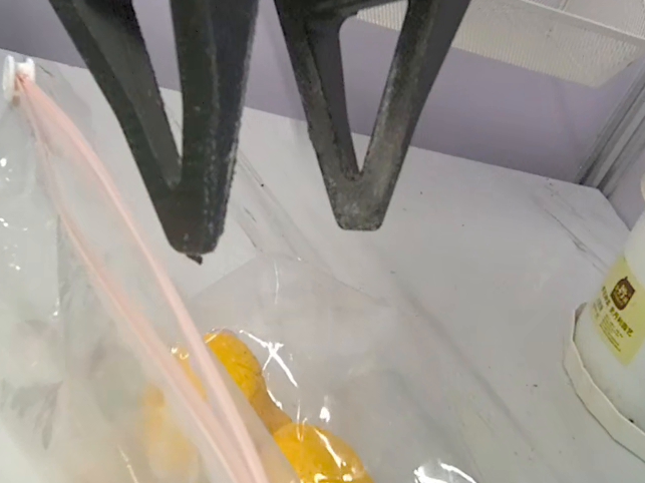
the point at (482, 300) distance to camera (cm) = 54.9
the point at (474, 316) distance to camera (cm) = 53.0
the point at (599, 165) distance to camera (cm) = 80.9
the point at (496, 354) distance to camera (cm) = 50.5
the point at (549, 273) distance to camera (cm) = 61.6
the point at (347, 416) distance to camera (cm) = 41.1
